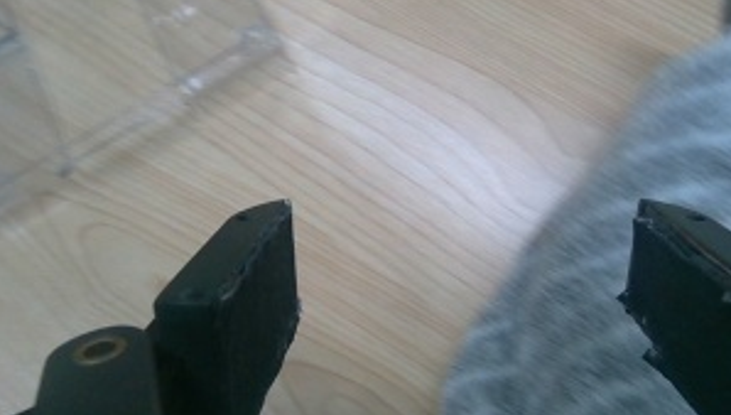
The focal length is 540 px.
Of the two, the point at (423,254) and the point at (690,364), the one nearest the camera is the point at (690,364).
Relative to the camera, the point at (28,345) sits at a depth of twenty-one centimetres.
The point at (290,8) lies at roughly twenty-three centimetres from the camera.
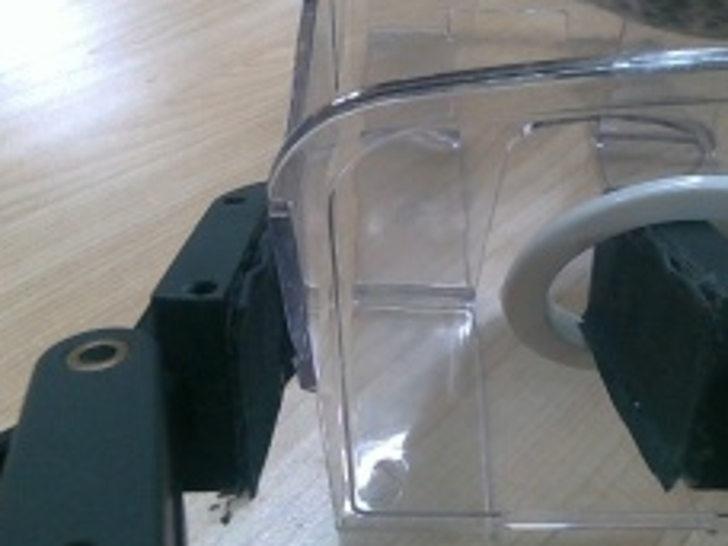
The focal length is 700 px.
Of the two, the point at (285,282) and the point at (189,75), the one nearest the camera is the point at (285,282).
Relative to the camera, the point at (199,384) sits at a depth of eight centimetres.
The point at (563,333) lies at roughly twelve centimetres from the camera.
